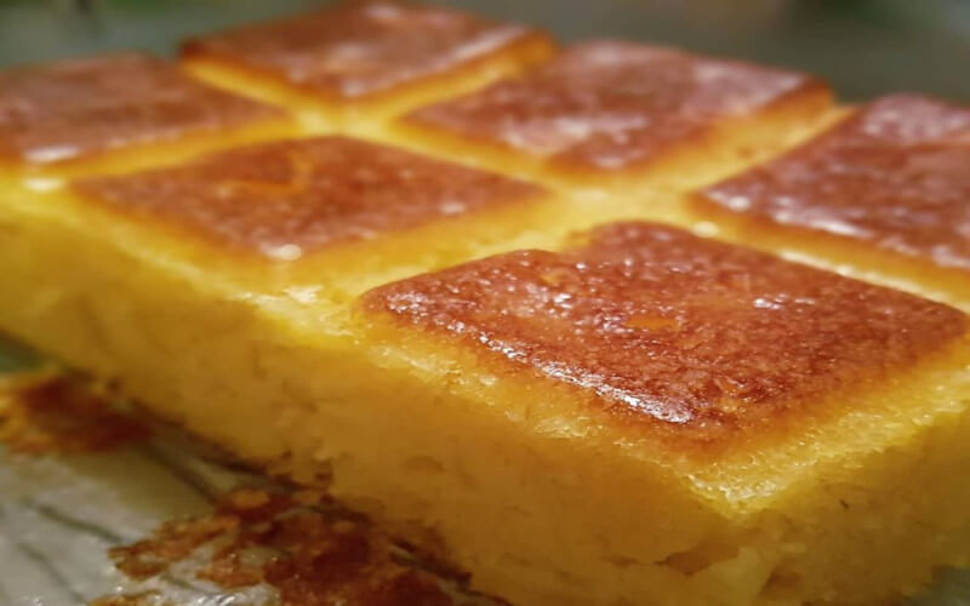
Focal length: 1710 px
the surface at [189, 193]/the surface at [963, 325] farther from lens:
surface at [189, 193]
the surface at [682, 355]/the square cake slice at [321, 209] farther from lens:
square cake slice at [321, 209]
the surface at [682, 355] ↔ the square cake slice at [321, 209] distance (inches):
2.2
